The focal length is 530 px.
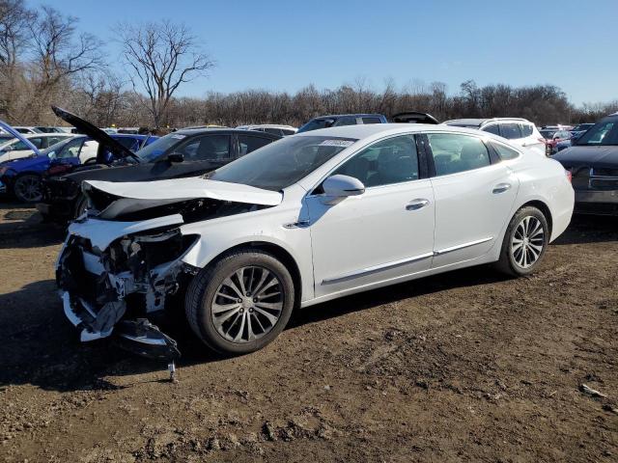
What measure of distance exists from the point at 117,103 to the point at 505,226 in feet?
171

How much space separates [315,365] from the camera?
12.1 ft

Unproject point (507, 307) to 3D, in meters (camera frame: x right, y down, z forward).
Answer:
(1.78, 0.68, 4.75)

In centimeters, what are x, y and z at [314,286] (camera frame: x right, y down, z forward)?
(4, 43, 409)

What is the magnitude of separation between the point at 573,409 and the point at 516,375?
448mm

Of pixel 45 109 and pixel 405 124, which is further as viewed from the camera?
pixel 45 109

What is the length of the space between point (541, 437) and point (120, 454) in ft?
7.19

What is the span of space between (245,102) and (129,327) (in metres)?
54.9

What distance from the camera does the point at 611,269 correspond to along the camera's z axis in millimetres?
5852

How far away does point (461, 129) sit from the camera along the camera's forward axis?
5254 millimetres

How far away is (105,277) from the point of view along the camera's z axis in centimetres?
367

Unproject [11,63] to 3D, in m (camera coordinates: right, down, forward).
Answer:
(-26.15, -14.79, 46.56)

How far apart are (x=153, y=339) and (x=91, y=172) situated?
201 inches

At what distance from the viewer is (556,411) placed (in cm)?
305

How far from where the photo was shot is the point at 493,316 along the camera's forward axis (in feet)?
14.8

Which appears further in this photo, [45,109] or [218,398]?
[45,109]

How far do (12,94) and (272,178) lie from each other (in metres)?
45.2

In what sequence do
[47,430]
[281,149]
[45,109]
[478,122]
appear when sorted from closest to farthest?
[47,430], [281,149], [478,122], [45,109]

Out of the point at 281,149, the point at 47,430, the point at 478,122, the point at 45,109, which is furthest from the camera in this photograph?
the point at 45,109

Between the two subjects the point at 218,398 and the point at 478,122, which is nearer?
the point at 218,398

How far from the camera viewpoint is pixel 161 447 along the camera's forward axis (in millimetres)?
2768

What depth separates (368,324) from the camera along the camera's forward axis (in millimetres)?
4402

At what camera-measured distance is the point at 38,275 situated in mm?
5984
